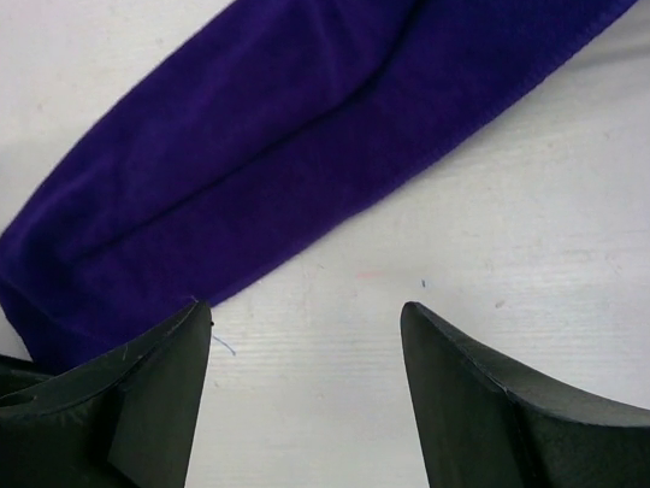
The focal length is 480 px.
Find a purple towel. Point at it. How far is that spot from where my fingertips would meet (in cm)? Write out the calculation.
Where the fingertips would meet: pixel (304, 314), depth: about 14.9 cm
Purple towel: pixel (269, 131), depth: about 27.9 cm
Forward = object depth - fingertip depth = 27.9 - 14.9 = 13.0 cm
Right of the fingertips: about -2.2 cm
Down from the fingertips: about -9.2 cm
Distance = sqrt(forward^2 + right^2 + down^2) = sqrt(13.0^2 + (-2.2)^2 + (-9.2)^2) = 16.1 cm
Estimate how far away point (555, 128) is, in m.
0.25
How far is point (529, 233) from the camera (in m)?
0.26
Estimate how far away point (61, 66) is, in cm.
32.1
